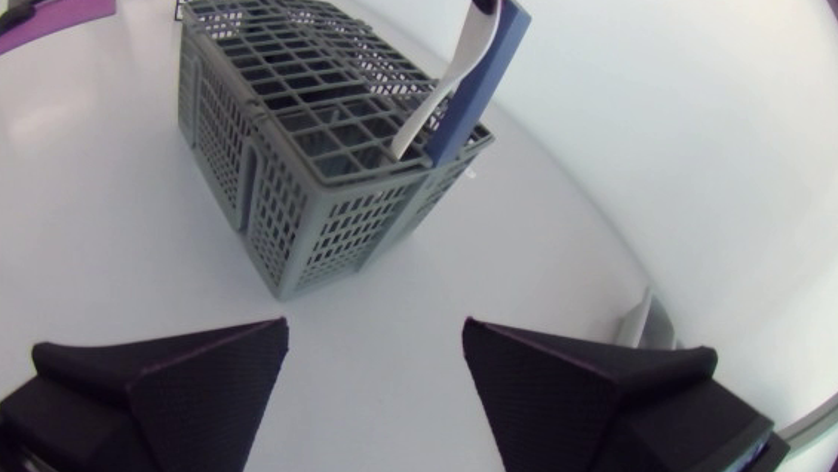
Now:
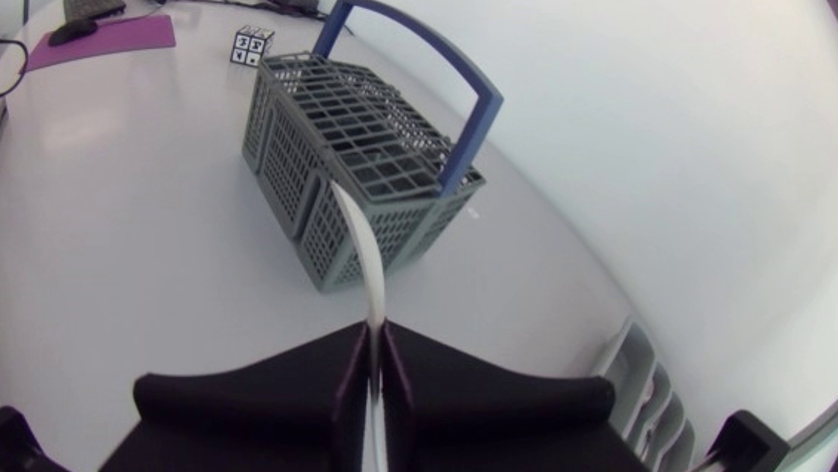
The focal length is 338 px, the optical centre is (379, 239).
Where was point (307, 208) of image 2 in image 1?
[247, 193]
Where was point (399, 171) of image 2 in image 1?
[367, 137]
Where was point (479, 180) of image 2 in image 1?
[486, 137]
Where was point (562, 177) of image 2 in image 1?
[565, 126]
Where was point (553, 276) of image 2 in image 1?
[564, 244]
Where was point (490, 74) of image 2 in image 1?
hidden
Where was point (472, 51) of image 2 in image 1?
out of view
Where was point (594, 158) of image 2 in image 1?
[601, 106]
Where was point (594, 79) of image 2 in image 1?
[599, 19]
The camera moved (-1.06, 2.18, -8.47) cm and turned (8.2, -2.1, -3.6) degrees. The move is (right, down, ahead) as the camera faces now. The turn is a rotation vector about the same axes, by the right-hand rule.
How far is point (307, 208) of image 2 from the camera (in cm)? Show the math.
Same point in image 1: (247, 193)
Lens distortion: too large to triangulate
Estimated depth ~ 28.9 cm
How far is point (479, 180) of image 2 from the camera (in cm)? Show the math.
Same point in image 1: (486, 137)
Lens distortion: small
With the camera's turn undone = (486, 137) rotated by (-8.2, 2.1, 3.6) degrees = (501, 194)
Shift in x = 501 - 479 = 22 px
Pixels from centre = 501 - 379 = 122 px
Depth = (focal length * move right - pixels from centre * move ahead) / shift = (338 * (-1.06) - 122 * (-8.47)) / 22 = (-358.28 - (-1033.34)) / 22 = 675.06 / 22 = 30.7 cm
